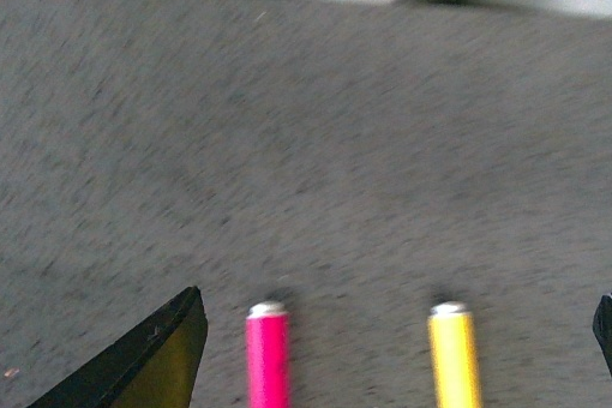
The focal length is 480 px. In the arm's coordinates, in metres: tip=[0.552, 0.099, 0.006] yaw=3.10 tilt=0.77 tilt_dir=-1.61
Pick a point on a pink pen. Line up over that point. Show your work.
Pink pen: pixel (269, 317)
Going straight down, the gripper lands at: (371, 309)
Offset right in the picture ≈ -0.040 m
Offset up in the picture ≈ -0.005 m
Picture right, in the arm's axes = (cos(yaw), sin(yaw)) = (cos(3.10), sin(3.10)) = (-0.999, 0.042)
Picture up, in the arm's axes = (-sin(yaw), cos(yaw)) = (-0.042, -0.999)
Move = offset right · picture right + offset up · picture up = -0.040 · (-0.999, 0.042) + (-0.005) · (-0.042, -0.999) = (0.040, 0.003) m
New position = tip + move = (0.552, 0.099) + (0.040, 0.003) = (0.592, 0.102) m
Length of the move = √(0.040² + 0.003²) = 0.040 m
Lined up before the move (within 0.02 m)? 0.040 ≥ 0.02, so no
